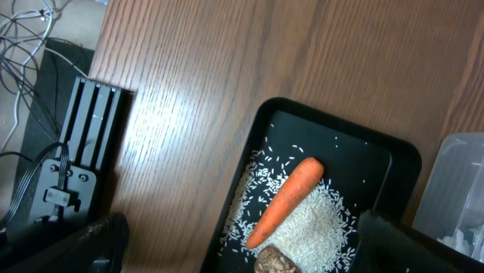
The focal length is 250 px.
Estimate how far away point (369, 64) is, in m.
0.299
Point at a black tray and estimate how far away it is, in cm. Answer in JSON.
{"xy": [361, 155], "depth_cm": 29.8}
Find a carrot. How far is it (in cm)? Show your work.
Pixel: (299, 184)
Edge pixels: (248, 248), (318, 161)
Apparent span = √((318 − 248)² + (248 − 161)²) = 112 px
True span ≈ 13.6 cm
Distance = focal length × true span / apparent span = 250 × 13.6 / 112 = 30.4 cm
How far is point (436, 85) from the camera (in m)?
0.296
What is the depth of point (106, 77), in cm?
31.0
